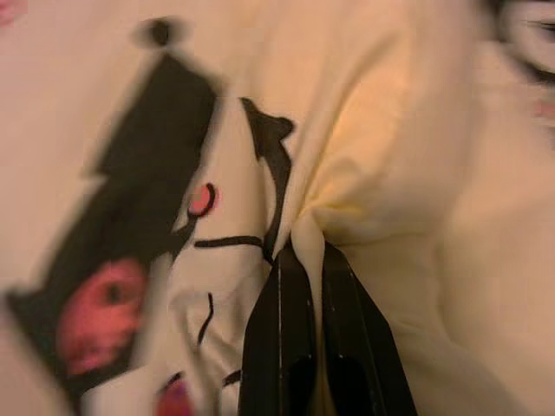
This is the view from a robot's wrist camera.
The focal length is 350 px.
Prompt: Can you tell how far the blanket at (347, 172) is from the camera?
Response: 10.0 cm

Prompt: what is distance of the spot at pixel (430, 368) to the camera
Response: 8.5 cm

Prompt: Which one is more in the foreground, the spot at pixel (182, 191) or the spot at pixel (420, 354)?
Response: the spot at pixel (420, 354)

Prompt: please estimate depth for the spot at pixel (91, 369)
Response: 11.1 cm

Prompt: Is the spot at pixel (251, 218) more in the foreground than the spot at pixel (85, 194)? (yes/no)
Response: yes

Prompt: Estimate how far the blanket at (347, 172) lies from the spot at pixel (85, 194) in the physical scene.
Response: 9.5 cm

